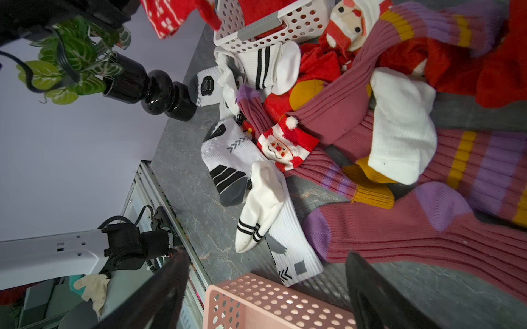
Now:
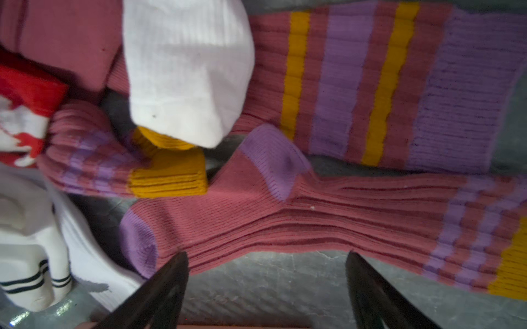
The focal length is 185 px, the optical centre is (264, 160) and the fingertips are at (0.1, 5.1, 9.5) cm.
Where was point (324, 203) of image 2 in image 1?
[475, 242]
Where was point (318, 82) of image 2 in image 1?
[478, 167]
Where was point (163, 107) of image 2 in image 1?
[390, 161]
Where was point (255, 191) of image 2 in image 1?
[416, 220]
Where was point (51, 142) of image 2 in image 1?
[307, 163]
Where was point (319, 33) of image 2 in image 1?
[483, 142]
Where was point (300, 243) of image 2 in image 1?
[451, 262]
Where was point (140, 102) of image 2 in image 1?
[377, 157]
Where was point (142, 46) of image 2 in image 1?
[383, 135]
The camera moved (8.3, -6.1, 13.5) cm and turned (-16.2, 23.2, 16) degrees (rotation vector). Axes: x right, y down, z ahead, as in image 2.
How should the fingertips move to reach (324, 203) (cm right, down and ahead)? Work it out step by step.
In image 1: (475, 242)
Lens distortion: small
Without the rotation = (475, 242) rotated by (16.2, -23.2, -16) degrees = (352, 138)
Shift in y = 138 − 203 = -65 px
Pixels from centre = 138 − 160 = -22 px
Depth = (focal length × move down − pixels from centre × move ahead) / shift = (185 × (-6.1) − (-22) × 13.5) / (-65) = (-1128.5 − (-297)) / (-65) = -831.5 / (-65) = 12.8 cm
Right of the camera ≈ 4.1 cm
Down from the camera ≈ 2.8 cm
Offset = (right, down, depth) − fingertips = (4.1, 2.8, 12.8) − (0.1, 5.1, 9.5) = (4.0, -2.3, 3.3) cm
Between the fingers? no
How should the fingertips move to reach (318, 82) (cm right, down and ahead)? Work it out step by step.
In image 1: (478, 167)
Lens distortion: small
Without the rotation = (478, 167) rotated by (16.2, -23.2, -16) degrees = (351, 82)
Shift in x = 351 − 318 = 33 px
Pixels from centre = 351 − 264 = 87 px
Depth = (focal length × move right − pixels from centre × move ahead) / shift = (185 × 8.3 − 87 × 13.5) / 33 = (1535.5 − 1174.5) / 33 = 361 / 33 = 10.9 cm
Right of the camera ≈ 3.2 cm
Down from the camera ≈ -4.3 cm
Offset = (right, down, depth) − fingertips = (3.2, -4.3, 10.9) − (0.1, 5.1, 9.5) = (3.1, -9.4, 1.4) cm
Between the fingers? no
